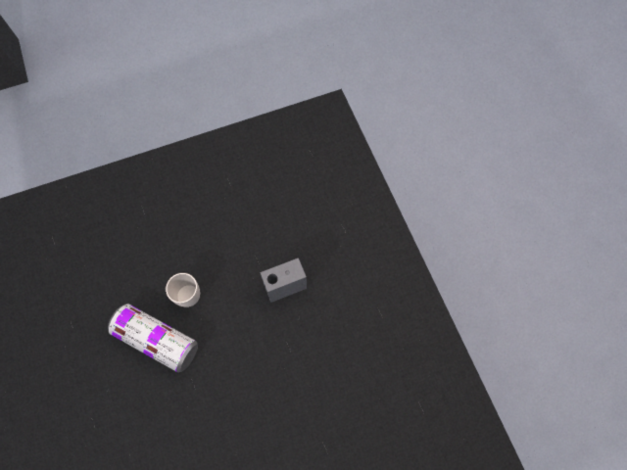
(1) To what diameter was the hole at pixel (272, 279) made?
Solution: 17 millimetres
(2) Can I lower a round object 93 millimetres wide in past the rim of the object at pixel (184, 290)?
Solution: no
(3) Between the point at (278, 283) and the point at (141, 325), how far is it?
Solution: 218 millimetres
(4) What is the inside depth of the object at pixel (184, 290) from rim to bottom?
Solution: 48 millimetres
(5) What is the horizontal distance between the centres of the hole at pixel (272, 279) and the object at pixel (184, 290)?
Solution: 143 millimetres
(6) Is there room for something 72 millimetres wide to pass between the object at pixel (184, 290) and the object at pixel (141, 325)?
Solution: no
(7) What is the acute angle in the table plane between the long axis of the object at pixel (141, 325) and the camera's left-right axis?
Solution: 28°
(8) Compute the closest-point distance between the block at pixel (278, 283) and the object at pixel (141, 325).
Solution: 131 millimetres
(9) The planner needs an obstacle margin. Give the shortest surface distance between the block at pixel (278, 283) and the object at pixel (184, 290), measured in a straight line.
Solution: 101 millimetres
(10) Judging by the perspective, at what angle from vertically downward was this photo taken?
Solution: 21°
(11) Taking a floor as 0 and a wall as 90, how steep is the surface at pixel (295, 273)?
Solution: 0°
